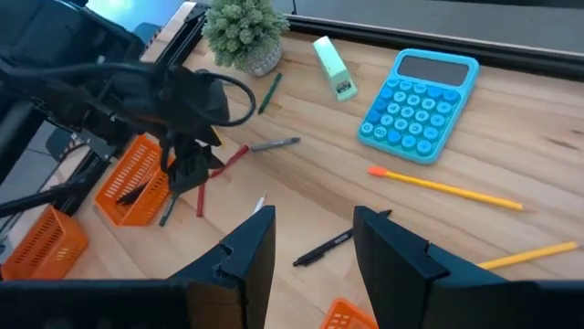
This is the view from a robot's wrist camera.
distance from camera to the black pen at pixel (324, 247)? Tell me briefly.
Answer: Approximately 384 millimeters.
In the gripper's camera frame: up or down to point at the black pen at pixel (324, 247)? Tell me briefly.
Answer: Down, toward the black pen at pixel (324, 247).
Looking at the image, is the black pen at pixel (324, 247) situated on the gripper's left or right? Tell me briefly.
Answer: I'm going with right.
